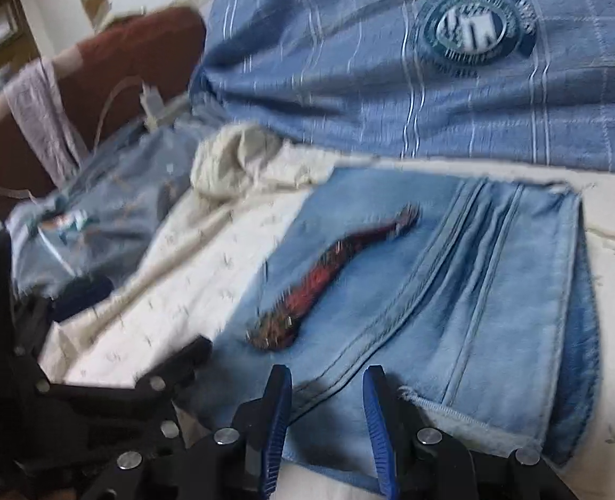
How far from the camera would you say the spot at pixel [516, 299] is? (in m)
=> 0.120
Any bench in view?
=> no
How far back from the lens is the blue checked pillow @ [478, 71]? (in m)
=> 0.296
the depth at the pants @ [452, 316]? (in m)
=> 0.130
